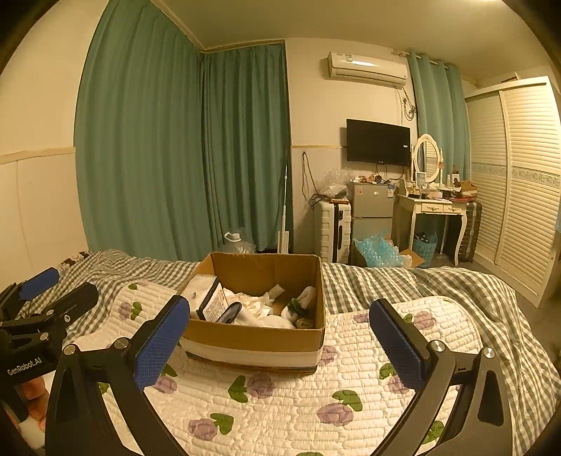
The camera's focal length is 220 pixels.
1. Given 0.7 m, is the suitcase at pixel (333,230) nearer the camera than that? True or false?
false
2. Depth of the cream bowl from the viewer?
I can't spot any cream bowl.
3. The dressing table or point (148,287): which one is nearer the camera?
Point (148,287) is in front.
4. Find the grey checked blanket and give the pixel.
(438,284)
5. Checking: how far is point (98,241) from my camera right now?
Point (98,241) sits about 0.80 m away.
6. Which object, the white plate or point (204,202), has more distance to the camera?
I can't answer that: there isn't a white plate in the photo.
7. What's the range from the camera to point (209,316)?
0.27 m or so.
